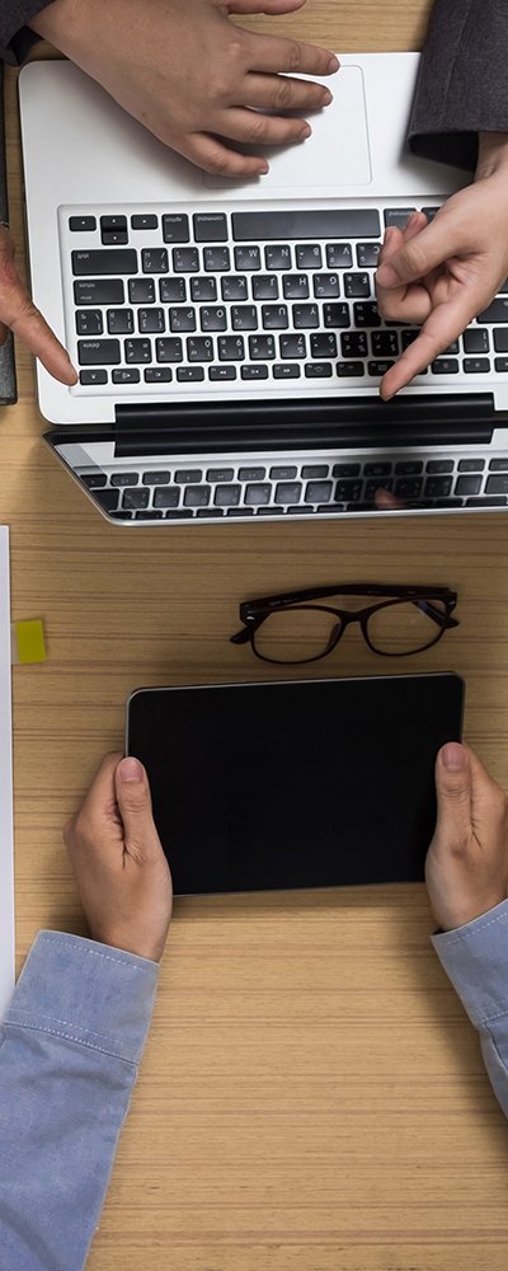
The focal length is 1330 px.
Between the laptop screen hinge and the tablet near 294,778, who has larger size in reality?
I'd go with the laptop screen hinge.
Let me check the distance from the laptop screen hinge near 305,423 to the eyeglasses near 328,624.
About 13.3cm, straight-line.
Distance, the tablet near 294,778 to the eyeglass frame near 347,617?
10.5cm
Let me know the length of the eyeglasses.
I'd guess 14.1cm.
What size is the eyeglass frame along its longest edge?
I'd put the eyeglass frame at 13.3cm.
